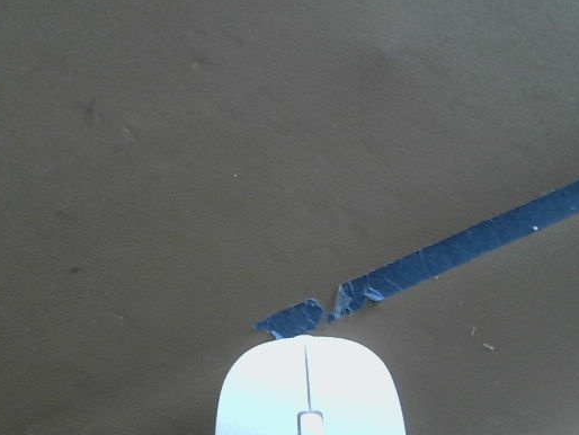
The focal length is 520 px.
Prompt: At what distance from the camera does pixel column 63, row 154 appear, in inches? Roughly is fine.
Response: 7 in

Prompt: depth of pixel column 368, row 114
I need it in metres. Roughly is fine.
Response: 0.17 m

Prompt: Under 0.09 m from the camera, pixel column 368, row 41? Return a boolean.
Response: false

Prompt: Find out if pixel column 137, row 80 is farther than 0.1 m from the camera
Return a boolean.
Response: true

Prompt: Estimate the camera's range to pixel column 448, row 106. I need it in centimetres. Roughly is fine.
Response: 17 cm

